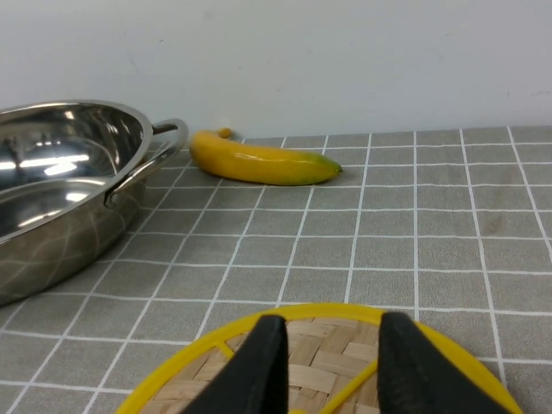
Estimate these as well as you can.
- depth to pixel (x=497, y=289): 331 millimeters.
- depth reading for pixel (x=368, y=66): 514 millimeters.
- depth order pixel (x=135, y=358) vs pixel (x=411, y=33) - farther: Pixel (x=411, y=33).
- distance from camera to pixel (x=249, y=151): 485 millimeters.
